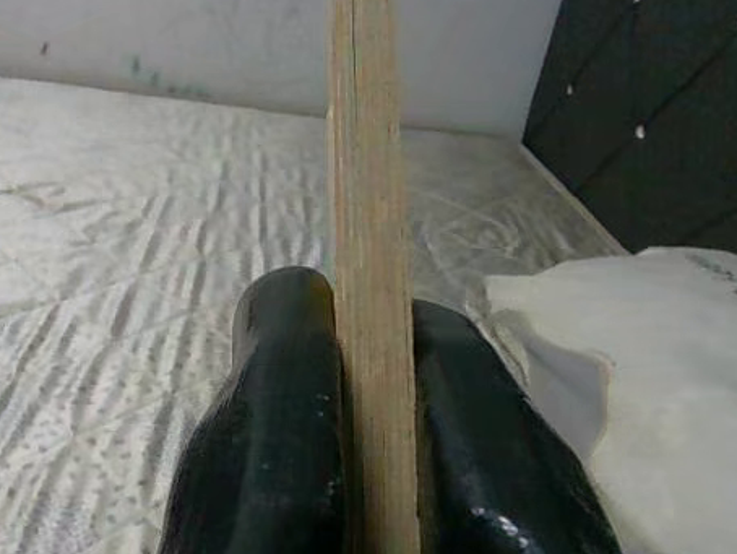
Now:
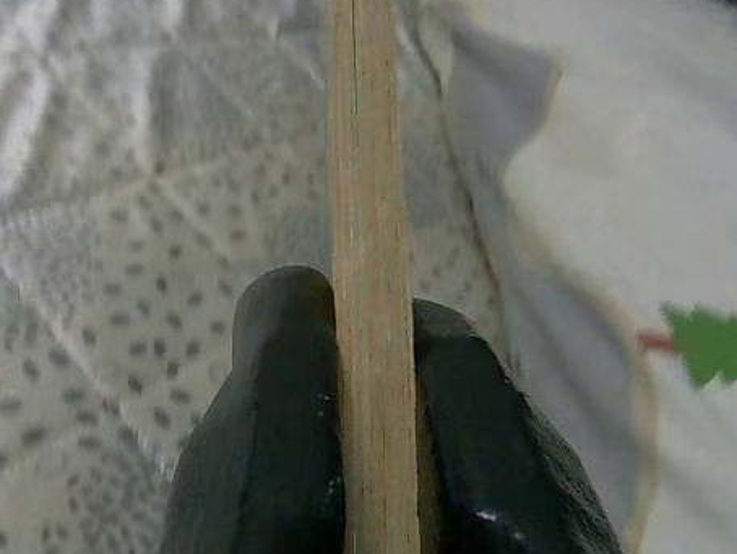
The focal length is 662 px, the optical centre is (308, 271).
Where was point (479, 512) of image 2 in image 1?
on the gripper
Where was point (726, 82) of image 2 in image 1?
[734, 365]
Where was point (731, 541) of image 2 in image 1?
out of view
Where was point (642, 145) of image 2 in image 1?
[682, 435]
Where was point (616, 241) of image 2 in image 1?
[683, 521]
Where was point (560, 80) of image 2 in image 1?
[610, 383]
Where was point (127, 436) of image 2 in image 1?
out of view
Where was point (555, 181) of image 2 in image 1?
[628, 471]
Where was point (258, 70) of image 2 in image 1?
hidden
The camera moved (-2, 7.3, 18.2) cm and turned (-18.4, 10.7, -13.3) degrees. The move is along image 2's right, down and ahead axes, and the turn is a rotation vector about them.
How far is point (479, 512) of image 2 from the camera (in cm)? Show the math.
In image 1: it moves with the camera, so can't triangulate
Estimated depth ≈ 5.7 cm
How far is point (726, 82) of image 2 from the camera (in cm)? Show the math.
In image 1: (734, 365)
Lens distortion: small
Corrected for the turn = (734, 365) rotated by (18.4, -10.7, 13.3) degrees = (567, 226)
Parallax in x = 567 - 726 = -159 px
Pixels from centre = 567 - 308 = 259 px
Depth = (focal length × move right - pixels from centre × move ahead) / parallax = (662 × (-2) - 259 × 18.2) / (-159) = (-1324 - 4713.8) / (-159) = -6037.8 / (-159) = 38.0 cm
